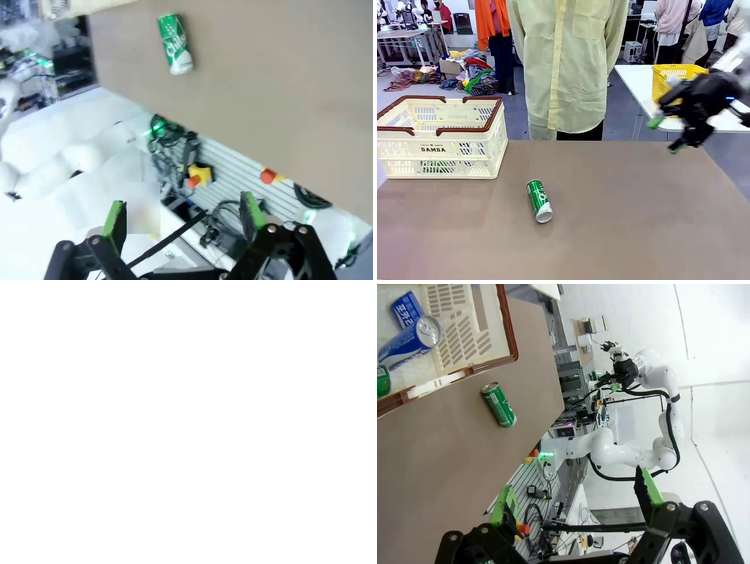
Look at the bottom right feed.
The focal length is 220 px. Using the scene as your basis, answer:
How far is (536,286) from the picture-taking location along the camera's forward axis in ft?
3.465

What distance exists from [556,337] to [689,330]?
2690mm

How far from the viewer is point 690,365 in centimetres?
392.9

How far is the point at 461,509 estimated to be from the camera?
44.6 cm

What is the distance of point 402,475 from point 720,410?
5433 mm

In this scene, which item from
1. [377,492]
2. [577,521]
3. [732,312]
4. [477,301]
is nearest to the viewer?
[377,492]

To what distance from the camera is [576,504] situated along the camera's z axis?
1385 millimetres

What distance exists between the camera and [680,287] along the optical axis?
10.728 feet

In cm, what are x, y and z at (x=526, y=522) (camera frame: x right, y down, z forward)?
(-17.5, 45.9, 95.9)

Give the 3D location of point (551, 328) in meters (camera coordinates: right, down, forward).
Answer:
(-0.231, -1.811, 3.931)

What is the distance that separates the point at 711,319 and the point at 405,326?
4863mm

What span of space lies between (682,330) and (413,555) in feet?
15.664

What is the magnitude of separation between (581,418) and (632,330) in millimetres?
2194

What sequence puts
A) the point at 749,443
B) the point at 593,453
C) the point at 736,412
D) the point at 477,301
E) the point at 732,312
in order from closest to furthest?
the point at 477,301 < the point at 593,453 < the point at 732,312 < the point at 749,443 < the point at 736,412

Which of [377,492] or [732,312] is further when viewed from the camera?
[732,312]

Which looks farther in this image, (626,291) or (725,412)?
(725,412)

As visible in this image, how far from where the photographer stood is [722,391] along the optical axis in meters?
3.945

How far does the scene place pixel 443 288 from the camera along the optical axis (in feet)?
1.123

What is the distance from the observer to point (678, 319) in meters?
3.585

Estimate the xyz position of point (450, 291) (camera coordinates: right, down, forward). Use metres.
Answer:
(-0.223, -0.265, 0.341)

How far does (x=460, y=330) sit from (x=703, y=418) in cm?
520.3

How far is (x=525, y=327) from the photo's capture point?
2.823 ft
